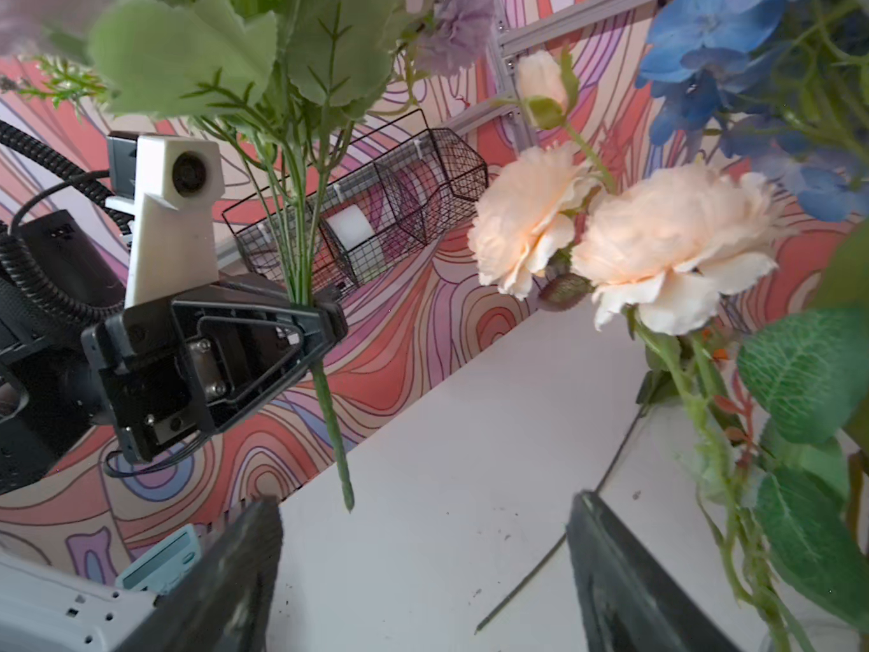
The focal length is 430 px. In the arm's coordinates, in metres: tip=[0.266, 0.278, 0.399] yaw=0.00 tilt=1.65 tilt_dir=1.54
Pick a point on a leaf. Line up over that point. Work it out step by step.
Leaf: pixel (807, 361)
Spot straight below the gripper: below the image
Gap right in the image ≈ 0.123 m
Gap up in the image ≈ 0.051 m
Image right, in the arm's axes = (cos(yaw), sin(yaw)) = (cos(0.00), sin(0.00)) = (1.000, 0.000)
Image up, in the arm's axes = (-sin(yaw), cos(yaw)) = (0.000, 1.000)
Move = gap right × image right + gap up × image up = 0.123 × (1.000, 0.000) + 0.051 × (0.000, 1.000) = (0.123, 0.051) m
New position = tip + move = (0.266, 0.278) + (0.123, 0.051) = (0.389, 0.329) m
Length of the move = √(0.123² + 0.051²) = 0.133 m
Already lined up (within 0.02 m)? 0.133 ≥ 0.02, so no
